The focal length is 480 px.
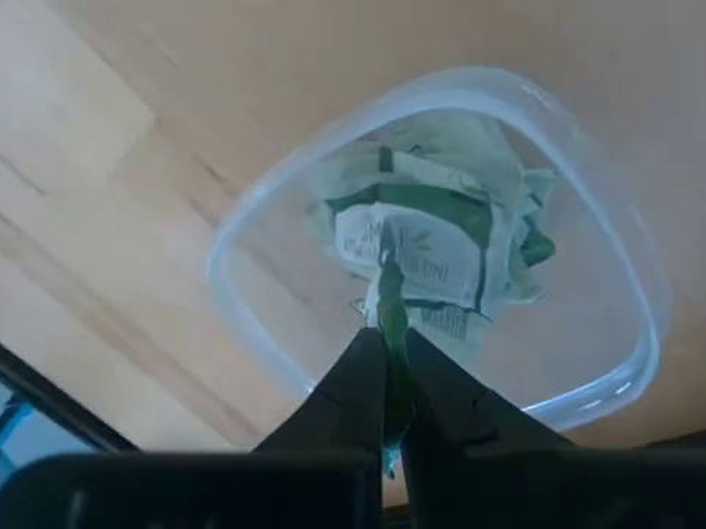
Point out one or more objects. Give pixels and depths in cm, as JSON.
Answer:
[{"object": "bin", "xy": [605, 388], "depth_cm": 17.3}]

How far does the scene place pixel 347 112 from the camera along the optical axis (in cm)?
13.3

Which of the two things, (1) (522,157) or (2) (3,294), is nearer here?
(1) (522,157)

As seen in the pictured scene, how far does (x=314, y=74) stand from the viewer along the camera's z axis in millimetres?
130

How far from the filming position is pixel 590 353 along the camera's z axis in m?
0.17

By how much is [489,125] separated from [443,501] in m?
0.09

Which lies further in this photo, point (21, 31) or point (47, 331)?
point (47, 331)

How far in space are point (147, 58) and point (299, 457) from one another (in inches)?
5.53

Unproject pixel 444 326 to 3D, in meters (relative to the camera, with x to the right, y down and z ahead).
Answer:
(0.023, 0.015, 0.119)

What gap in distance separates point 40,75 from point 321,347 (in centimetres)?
13.5

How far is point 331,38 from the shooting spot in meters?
0.12

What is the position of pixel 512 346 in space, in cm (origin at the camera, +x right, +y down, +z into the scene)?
(5.8, 3.0, 17.5)

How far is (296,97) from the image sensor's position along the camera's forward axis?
0.442 feet

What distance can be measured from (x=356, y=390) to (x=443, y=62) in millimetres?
89

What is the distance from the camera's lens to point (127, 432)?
0.27 meters

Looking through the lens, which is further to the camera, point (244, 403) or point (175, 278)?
point (244, 403)

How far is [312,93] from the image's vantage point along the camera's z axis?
0.436 feet

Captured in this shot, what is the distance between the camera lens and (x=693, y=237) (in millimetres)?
130
